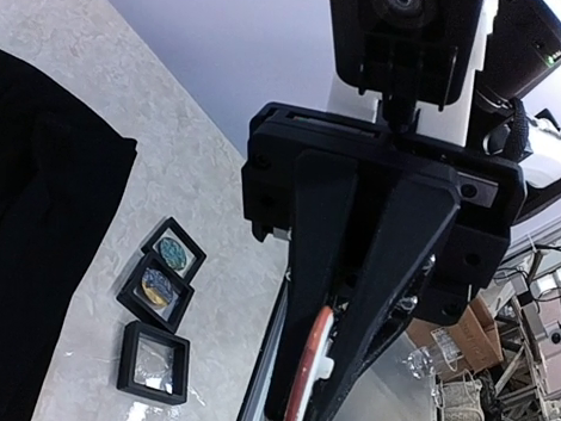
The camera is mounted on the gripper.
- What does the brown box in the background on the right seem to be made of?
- Cardboard
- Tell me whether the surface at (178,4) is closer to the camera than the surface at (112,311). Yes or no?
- No.
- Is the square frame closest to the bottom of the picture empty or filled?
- It looks empty.
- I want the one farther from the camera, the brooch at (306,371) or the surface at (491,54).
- The surface at (491,54).
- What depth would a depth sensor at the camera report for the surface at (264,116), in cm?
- Approximately 14.9 cm.
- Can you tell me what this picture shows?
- A black gripper holds a thin reddish-edged object above a pale marbled surface with three small black square frames, some black fabric to the left, and a cluttered area with a box and shelving to the right.
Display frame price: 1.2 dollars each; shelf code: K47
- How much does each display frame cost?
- 1.2 dollars
